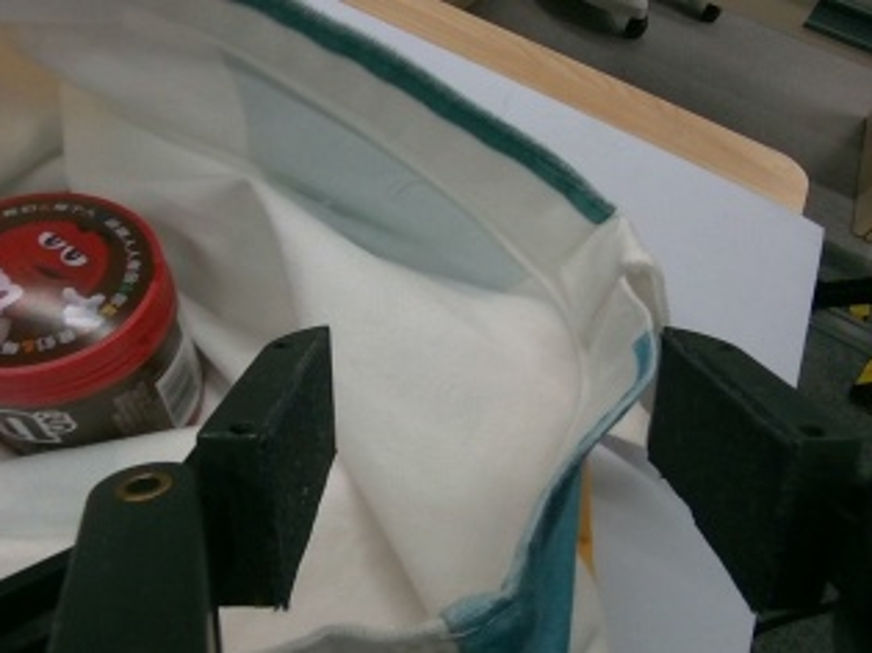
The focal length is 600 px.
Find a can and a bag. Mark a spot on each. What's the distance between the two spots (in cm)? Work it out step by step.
Can: pixel (37, 297), depth ~ 15.5 cm
Bag: pixel (441, 261), depth ~ 20.0 cm
Offset across the image ~ 10.6 cm
Depth offset = 20.0 - 15.5 = 4.5 cm
Total distance = sqrt(offset across the image**2 + depth offset**2) = sqrt(10.6**2 + 4.5**2) = 11.5 cm
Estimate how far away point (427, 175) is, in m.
0.20
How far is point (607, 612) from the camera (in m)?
0.21
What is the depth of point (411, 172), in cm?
19.6
